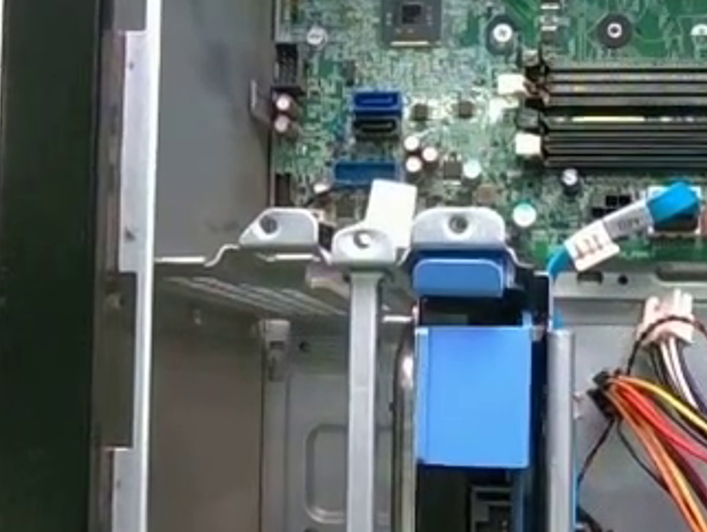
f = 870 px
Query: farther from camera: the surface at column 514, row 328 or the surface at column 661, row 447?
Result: The more distant is the surface at column 661, row 447.
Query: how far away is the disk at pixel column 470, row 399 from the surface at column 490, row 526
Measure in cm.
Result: The distance is about 2.5 centimetres.
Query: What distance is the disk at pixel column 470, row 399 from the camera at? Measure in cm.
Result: It's about 16.0 centimetres away.
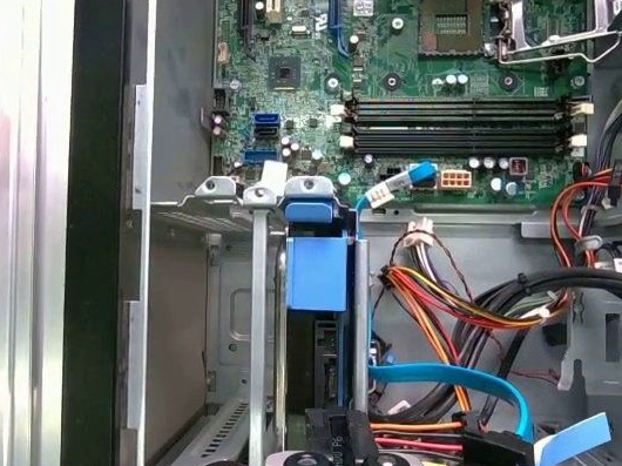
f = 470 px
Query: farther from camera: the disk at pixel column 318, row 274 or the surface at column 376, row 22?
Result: The more distant is the surface at column 376, row 22.
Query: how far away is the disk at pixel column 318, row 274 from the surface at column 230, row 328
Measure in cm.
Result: The distance is about 17.5 centimetres.
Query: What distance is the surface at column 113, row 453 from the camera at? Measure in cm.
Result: It's about 15.2 centimetres away.
